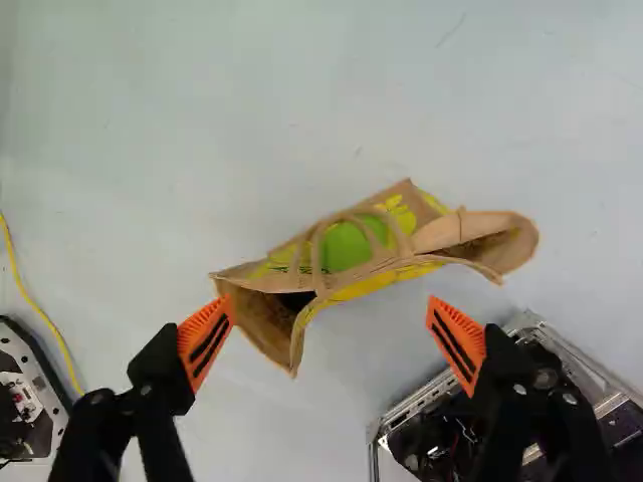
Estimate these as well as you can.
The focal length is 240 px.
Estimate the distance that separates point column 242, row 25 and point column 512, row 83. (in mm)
598
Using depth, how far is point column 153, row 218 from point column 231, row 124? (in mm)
350
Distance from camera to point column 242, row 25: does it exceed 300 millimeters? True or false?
true
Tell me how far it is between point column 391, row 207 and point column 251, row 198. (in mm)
360
